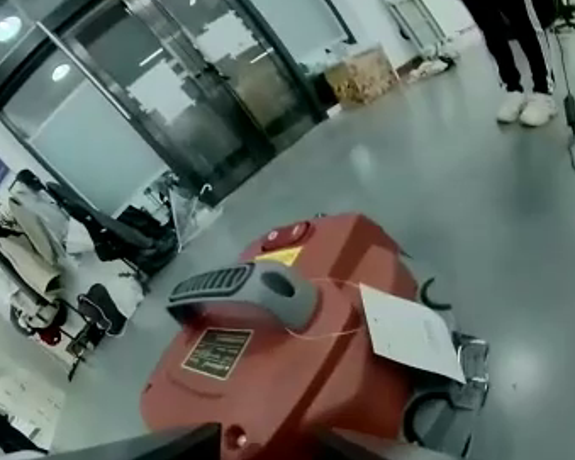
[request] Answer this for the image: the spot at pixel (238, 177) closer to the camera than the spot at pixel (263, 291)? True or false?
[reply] false
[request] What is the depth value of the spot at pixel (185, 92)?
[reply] 2.41 meters
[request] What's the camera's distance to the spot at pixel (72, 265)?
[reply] 1.72 meters
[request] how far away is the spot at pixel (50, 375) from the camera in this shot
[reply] 1.65 meters
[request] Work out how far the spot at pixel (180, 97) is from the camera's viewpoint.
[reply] 2.40 meters
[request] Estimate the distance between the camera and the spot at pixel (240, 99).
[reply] 2.62 meters
